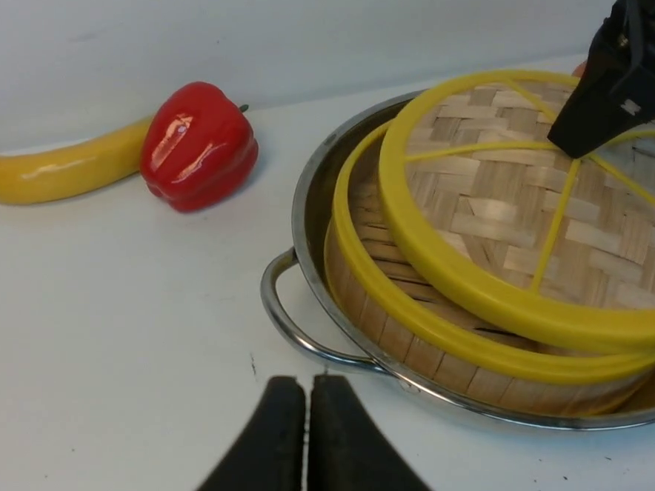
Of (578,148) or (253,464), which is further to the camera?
(578,148)

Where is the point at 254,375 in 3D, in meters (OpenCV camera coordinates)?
(-0.045, 0.081, 0.413)

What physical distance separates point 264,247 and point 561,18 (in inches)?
14.63

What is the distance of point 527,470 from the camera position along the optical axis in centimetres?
38.2

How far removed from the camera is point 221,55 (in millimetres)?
553

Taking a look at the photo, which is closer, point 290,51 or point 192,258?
point 192,258

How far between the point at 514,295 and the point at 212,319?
0.671 feet

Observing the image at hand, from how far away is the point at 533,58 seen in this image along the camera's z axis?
0.663 meters

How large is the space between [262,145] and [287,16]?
10.5 centimetres

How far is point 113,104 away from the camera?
554 mm

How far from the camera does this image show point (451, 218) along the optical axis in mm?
362

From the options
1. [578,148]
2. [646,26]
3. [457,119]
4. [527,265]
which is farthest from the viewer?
[457,119]

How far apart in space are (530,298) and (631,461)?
0.140 meters

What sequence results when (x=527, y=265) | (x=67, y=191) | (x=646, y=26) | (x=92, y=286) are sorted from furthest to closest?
(x=67, y=191), (x=92, y=286), (x=527, y=265), (x=646, y=26)

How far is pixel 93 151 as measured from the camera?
498mm

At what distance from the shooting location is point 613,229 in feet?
1.205

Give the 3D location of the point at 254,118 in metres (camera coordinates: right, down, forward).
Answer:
(-0.064, -0.111, 0.586)

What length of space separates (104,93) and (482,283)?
366mm

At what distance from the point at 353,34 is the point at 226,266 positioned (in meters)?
0.242

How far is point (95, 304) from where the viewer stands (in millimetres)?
444

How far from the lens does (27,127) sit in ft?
1.789

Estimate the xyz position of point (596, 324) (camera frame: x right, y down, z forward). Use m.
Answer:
(0.126, 0.038, 0.323)

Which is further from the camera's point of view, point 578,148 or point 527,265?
point 578,148
